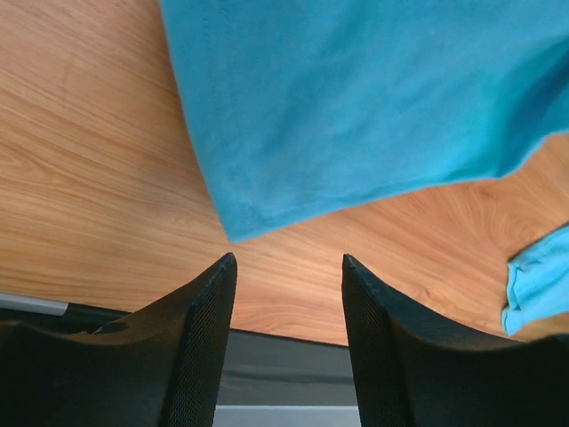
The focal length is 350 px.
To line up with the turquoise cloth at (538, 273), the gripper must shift right.
